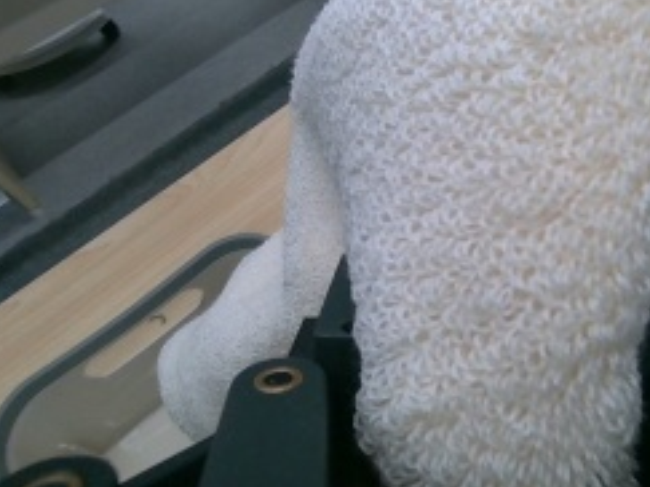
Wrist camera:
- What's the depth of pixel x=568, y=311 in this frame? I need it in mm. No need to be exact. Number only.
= 68
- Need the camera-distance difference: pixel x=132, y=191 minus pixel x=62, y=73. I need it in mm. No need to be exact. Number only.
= -313
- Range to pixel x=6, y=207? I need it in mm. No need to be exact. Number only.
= 1489
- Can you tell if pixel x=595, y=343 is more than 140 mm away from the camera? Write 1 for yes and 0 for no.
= 0
